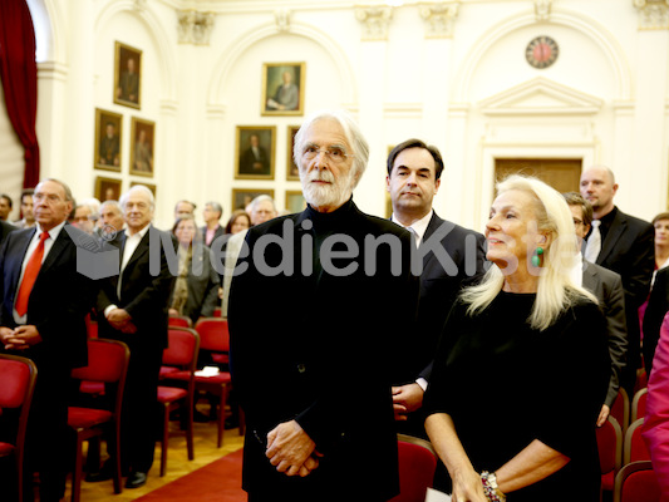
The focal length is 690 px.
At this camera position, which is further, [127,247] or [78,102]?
[78,102]

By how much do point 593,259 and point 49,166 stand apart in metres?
8.79

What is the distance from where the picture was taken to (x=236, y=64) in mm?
14450

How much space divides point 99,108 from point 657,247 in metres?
9.30

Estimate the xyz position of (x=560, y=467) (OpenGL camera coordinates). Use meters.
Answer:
(0.72, -0.69, -2.23)

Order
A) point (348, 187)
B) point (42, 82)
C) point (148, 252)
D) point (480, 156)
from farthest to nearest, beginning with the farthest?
point (480, 156) → point (42, 82) → point (148, 252) → point (348, 187)

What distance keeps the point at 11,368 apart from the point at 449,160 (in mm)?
10339

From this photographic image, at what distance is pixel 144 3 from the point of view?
1297cm

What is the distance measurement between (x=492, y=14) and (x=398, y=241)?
11.7 m

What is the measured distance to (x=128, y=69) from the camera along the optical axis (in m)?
12.8

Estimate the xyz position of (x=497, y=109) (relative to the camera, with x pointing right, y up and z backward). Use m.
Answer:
(3.03, 2.62, -12.91)

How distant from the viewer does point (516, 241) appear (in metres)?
2.39

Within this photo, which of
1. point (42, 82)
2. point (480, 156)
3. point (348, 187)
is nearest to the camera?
point (348, 187)

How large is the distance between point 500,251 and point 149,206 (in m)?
3.71

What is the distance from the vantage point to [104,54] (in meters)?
12.2

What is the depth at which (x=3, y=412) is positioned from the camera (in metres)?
4.06

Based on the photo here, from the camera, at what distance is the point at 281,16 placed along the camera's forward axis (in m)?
13.8

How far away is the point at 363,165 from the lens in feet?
8.14

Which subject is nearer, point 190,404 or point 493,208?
point 493,208

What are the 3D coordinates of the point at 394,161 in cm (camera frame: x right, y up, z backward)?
(30, 44, -343)

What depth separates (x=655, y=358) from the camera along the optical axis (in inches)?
97.7

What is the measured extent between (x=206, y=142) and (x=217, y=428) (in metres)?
8.87

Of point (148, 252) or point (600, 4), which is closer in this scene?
point (148, 252)
